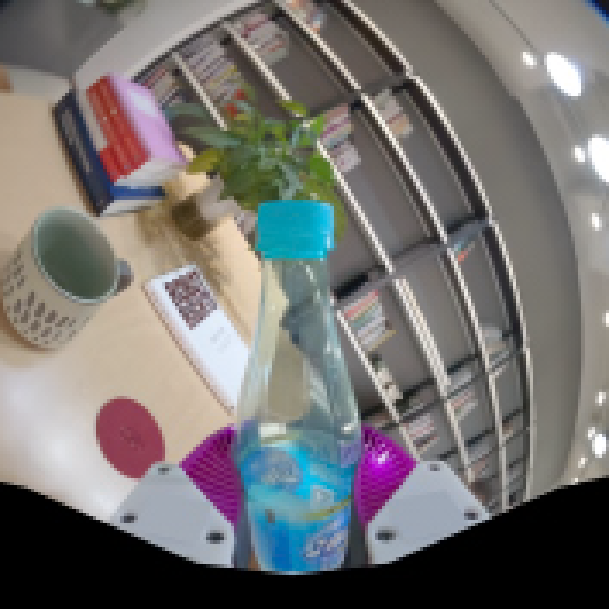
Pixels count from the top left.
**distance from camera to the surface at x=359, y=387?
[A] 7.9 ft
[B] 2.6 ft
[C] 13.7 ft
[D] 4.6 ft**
A

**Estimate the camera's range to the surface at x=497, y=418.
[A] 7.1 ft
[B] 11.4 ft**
A

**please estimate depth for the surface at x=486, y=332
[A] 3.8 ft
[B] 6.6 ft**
B

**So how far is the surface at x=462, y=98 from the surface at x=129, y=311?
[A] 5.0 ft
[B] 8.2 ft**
B

